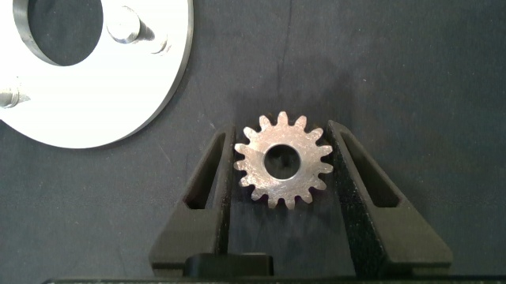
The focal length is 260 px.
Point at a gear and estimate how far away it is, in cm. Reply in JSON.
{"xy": [283, 134], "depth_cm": 11.5}
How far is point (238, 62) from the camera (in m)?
0.129
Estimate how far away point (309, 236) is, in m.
0.138
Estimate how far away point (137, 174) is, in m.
0.148
